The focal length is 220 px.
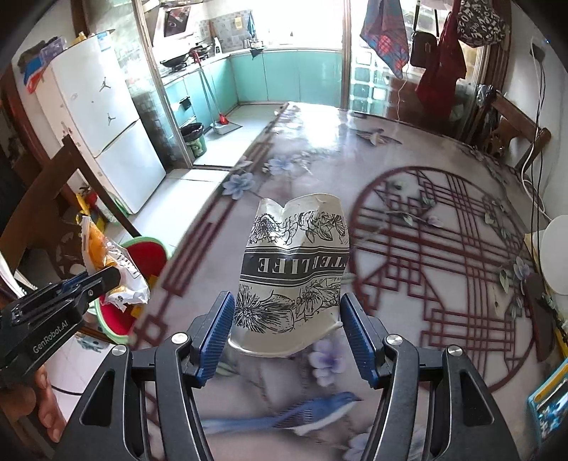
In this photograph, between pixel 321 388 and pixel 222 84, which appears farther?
pixel 222 84

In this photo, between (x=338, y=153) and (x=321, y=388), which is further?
(x=338, y=153)

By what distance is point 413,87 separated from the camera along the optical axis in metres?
0.692

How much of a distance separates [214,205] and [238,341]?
28.3cm

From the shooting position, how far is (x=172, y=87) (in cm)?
136.5

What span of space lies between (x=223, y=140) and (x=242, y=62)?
1.119 m

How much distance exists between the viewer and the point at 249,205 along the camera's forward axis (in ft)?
1.122

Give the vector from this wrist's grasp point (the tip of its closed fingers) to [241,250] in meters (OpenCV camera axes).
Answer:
(-0.060, -0.022, 0.166)

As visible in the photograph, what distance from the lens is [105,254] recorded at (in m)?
0.143

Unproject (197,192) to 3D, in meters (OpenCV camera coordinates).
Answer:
(-0.634, -0.346, 1.493)

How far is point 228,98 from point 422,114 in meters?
2.223

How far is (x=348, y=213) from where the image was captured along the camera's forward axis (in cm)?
31.6

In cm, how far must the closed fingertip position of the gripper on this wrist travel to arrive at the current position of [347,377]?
14.4

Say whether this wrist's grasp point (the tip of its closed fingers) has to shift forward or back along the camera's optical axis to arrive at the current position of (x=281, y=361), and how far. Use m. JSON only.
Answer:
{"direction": "forward", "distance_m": 0.081}

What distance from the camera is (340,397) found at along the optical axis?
18.1cm

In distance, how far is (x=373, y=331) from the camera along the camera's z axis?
0.081 meters

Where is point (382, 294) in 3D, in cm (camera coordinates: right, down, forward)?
(11.9, 6.7, 24.2)

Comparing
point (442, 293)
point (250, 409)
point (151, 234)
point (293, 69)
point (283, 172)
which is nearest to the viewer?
point (250, 409)

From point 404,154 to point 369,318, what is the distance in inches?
17.33

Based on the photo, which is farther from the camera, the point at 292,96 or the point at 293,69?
the point at 292,96

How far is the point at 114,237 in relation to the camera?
134.2 cm

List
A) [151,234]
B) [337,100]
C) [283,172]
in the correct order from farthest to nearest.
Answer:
[337,100] > [151,234] > [283,172]

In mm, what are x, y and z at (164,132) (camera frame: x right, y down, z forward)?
(-985, -881, 1441)

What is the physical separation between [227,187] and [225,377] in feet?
0.982

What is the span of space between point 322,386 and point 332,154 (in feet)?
1.286

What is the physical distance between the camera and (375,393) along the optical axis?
178 millimetres

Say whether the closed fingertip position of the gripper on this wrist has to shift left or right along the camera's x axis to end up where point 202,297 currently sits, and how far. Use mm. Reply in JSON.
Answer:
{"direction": "left", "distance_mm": 106}
